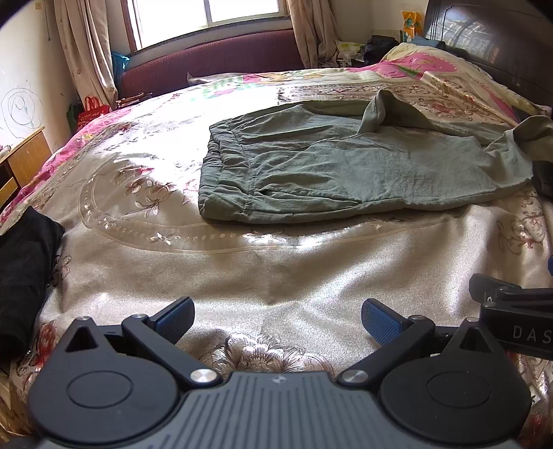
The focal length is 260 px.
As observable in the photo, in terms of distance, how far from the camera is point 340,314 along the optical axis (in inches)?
6.84

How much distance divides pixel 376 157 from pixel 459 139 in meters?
0.197

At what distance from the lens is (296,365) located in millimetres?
124

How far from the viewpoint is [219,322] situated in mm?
178

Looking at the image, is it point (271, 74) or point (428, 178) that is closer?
point (428, 178)

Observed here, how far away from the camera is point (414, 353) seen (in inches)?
2.87

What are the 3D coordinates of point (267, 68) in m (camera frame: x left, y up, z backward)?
(0.093, 1.430, -1.808)

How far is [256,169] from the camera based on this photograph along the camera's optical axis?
12.87 inches

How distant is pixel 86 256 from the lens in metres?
0.248

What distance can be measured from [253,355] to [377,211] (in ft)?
0.604

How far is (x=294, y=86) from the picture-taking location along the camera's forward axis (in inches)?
29.45

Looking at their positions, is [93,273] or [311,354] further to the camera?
[93,273]

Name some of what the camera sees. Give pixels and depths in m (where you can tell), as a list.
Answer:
- black folded garment (24,273)
- wooden cabinet (21,162)
- maroon sofa (214,66): 1.742 m
- floral bedspread (263,276): 0.207 m

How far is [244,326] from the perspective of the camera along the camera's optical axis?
0.174 metres

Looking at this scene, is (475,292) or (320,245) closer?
(475,292)

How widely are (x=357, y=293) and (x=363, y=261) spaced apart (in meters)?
0.032

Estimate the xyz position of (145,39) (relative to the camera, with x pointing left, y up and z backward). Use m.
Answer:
(1.248, 1.885, -1.617)

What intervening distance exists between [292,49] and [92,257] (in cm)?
221.1
